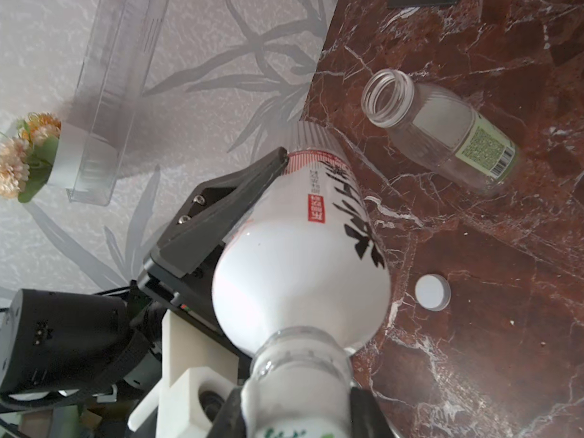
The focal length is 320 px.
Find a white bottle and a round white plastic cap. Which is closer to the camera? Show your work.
White bottle: pixel (300, 279), depth ≈ 11.4 cm
Round white plastic cap: pixel (434, 291), depth ≈ 38.6 cm
Compare the depths: 11.4 < 38.6
Answer: white bottle
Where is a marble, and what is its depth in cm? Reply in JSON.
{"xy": [580, 383], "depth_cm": 27.4}
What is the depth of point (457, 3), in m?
0.44
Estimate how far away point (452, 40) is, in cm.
43.6
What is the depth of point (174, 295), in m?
0.18
